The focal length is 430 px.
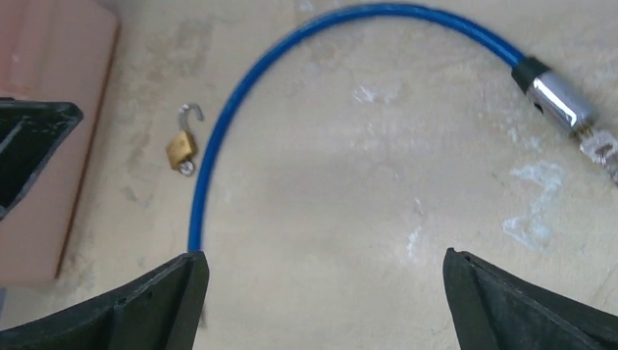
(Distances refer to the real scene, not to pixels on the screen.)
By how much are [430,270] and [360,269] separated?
0.058 meters

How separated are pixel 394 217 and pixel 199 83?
0.303 metres

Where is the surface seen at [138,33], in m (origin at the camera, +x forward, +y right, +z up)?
(0.619, -0.243, 0.202)

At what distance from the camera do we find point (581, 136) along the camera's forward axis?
0.850ft

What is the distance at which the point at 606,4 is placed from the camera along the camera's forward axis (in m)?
0.272

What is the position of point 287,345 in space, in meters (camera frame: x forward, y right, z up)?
(0.365, -0.018, -0.146)

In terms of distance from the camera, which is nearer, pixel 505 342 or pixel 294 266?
pixel 505 342

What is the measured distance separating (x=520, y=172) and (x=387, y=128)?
11.0cm

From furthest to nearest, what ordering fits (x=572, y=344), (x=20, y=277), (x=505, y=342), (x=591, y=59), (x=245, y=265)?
(x=20, y=277)
(x=245, y=265)
(x=591, y=59)
(x=505, y=342)
(x=572, y=344)

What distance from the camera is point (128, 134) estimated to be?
1.899 ft

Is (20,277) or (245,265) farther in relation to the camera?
(20,277)

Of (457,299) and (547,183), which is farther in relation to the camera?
(547,183)

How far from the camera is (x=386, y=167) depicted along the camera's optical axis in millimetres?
345

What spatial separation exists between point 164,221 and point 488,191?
0.358m

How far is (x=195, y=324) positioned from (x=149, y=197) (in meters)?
0.418

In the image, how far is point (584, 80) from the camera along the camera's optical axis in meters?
0.271

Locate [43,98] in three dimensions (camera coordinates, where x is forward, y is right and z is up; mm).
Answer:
(558, -339, 98)

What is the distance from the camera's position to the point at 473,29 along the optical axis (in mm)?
314

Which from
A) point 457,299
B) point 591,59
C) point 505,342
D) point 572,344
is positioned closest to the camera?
point 572,344

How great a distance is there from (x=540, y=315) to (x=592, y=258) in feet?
0.693

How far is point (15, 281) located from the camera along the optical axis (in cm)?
55.9

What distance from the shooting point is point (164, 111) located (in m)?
0.542

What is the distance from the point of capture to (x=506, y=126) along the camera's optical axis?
0.968 ft
